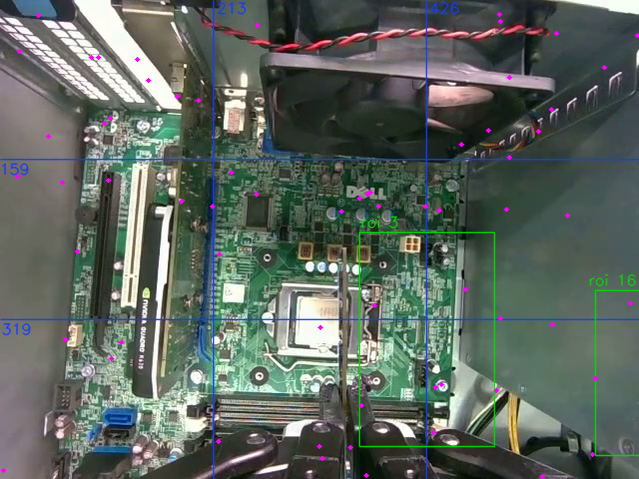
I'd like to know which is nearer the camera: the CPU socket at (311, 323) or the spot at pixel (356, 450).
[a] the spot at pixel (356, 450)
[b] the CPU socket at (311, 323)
[a]
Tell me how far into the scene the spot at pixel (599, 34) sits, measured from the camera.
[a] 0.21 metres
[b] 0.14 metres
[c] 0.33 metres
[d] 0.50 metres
[b]
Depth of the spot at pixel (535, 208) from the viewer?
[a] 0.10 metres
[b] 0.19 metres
[b]
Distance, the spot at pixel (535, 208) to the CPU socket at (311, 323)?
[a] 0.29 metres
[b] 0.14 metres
[b]
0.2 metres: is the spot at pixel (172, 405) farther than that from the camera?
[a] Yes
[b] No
[a]
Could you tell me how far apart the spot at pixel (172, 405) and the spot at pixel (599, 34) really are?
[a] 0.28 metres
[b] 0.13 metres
[a]
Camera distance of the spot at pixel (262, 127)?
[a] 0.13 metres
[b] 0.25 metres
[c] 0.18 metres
[b]
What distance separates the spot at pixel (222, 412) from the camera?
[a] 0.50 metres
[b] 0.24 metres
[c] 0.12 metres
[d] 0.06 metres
[b]
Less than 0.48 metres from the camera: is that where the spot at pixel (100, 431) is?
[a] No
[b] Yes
[b]
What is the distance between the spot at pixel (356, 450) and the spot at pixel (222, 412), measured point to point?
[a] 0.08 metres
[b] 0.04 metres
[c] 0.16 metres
[c]
